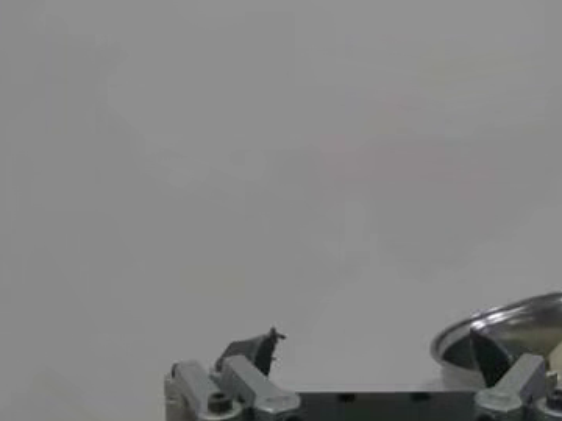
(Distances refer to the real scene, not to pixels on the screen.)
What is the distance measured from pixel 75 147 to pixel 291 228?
30.0cm

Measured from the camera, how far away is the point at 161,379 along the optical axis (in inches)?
27.53

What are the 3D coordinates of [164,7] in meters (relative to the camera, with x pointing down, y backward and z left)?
(-0.266, -0.703, 0.150)

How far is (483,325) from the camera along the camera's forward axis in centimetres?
40.5

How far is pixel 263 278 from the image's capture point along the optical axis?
27.23 inches

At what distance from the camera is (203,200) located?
2.290ft

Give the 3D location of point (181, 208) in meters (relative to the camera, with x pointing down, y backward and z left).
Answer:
(-0.003, -0.700, 0.128)

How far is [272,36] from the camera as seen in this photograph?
0.693 meters

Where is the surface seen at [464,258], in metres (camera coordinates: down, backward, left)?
(0.065, -0.671, -0.249)

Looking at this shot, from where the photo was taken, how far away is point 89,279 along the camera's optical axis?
707 millimetres

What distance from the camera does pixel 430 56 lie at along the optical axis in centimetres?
67.9

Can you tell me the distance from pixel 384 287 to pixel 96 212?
1.291ft

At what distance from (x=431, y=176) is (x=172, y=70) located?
37.1cm

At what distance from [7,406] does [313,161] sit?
1.687ft

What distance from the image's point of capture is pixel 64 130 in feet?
2.332

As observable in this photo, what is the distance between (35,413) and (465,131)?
0.684 meters

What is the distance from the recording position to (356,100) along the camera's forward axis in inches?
26.98

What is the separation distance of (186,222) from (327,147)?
21.1cm
